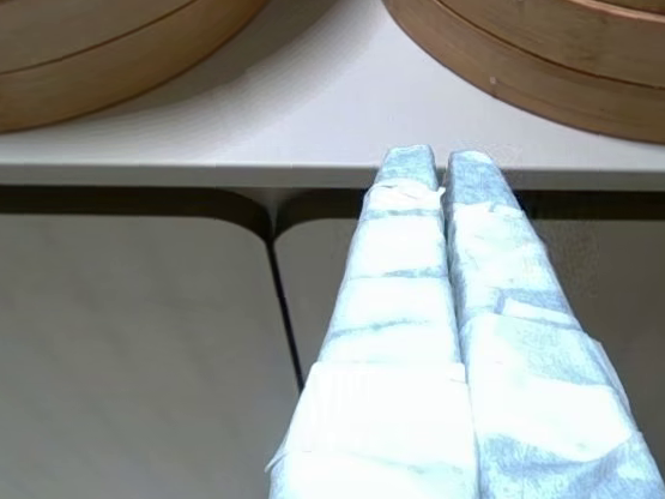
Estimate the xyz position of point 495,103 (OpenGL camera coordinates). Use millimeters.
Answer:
(71, 63, -332)

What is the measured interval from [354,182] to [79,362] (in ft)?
0.933

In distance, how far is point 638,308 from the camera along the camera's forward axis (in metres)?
0.415

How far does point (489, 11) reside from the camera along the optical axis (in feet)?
0.972

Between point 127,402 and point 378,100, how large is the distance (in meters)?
0.355

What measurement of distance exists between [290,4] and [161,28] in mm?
74

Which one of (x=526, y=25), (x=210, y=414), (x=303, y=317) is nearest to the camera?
(x=526, y=25)

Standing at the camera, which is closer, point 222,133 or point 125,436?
point 222,133

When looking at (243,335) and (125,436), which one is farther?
(125,436)

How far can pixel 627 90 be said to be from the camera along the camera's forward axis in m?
0.292

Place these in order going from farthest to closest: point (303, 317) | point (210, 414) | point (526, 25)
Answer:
point (210, 414) → point (303, 317) → point (526, 25)

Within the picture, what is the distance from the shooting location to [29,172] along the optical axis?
1.110 ft

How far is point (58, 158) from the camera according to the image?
0.334 meters

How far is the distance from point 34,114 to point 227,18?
9.3 cm

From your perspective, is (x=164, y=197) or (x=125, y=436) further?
(x=125, y=436)

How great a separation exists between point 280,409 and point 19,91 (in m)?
0.334

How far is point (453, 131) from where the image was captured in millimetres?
326

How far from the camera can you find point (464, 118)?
1.081 feet

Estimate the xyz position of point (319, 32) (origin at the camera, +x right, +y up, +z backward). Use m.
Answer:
(-0.006, 0.102, -0.360)

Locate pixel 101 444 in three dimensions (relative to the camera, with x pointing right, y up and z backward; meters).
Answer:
(-0.202, -0.170, -0.703)

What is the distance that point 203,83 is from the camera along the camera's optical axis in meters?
0.350

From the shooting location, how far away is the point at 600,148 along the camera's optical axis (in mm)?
317

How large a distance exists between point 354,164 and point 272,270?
0.319 ft
